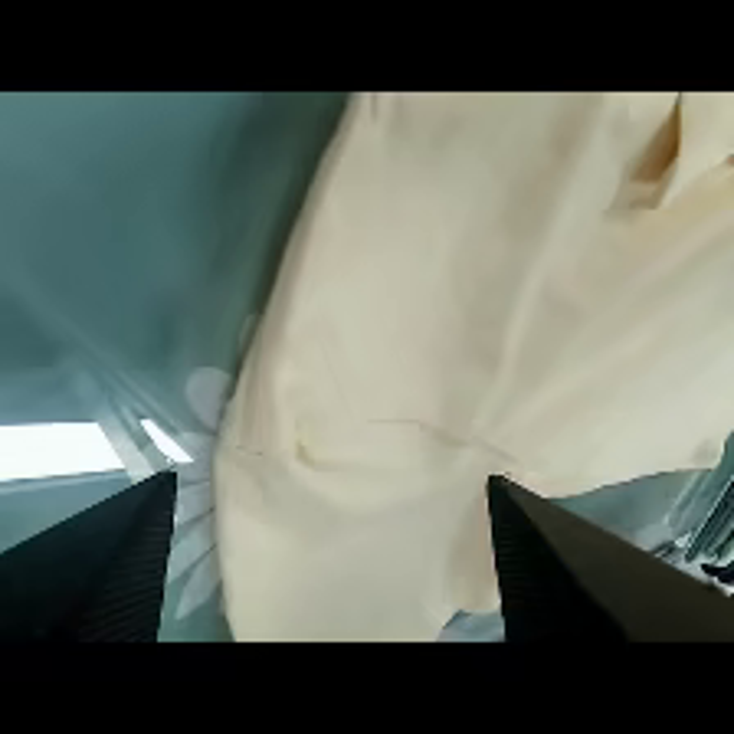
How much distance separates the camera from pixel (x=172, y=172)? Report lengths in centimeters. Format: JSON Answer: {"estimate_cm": 17.1}
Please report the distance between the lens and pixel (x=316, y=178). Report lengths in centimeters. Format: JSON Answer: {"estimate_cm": 20.3}
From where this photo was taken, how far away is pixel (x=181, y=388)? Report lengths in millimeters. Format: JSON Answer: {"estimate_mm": 204}
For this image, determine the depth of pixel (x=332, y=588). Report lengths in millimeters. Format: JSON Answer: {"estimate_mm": 315}
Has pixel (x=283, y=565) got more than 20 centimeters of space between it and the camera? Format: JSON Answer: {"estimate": true}
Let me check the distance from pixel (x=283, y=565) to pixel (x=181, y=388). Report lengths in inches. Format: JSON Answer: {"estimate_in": 4.0}
